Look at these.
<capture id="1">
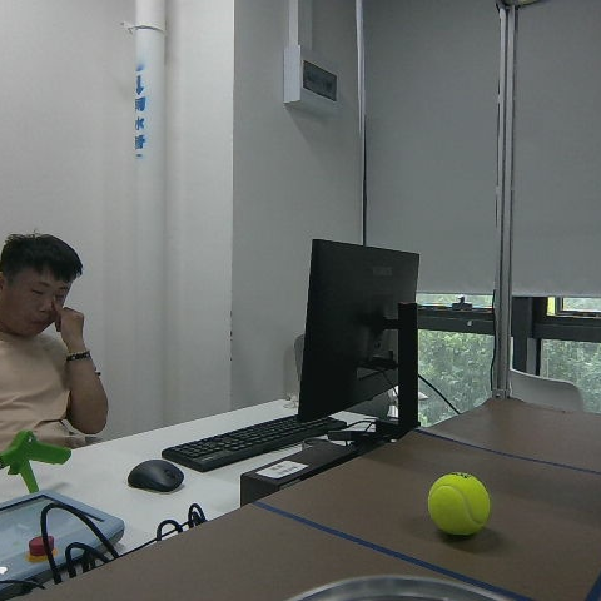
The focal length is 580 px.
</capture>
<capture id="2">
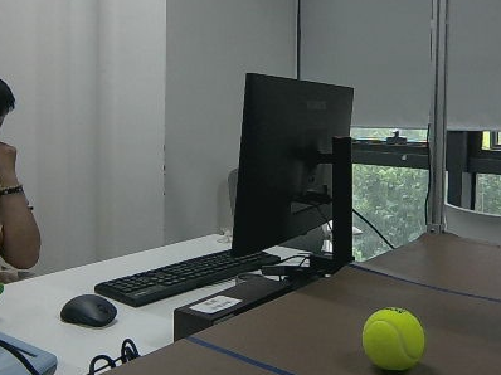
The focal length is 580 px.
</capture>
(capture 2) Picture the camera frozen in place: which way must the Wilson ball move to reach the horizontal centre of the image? left
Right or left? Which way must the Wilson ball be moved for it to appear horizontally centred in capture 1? left
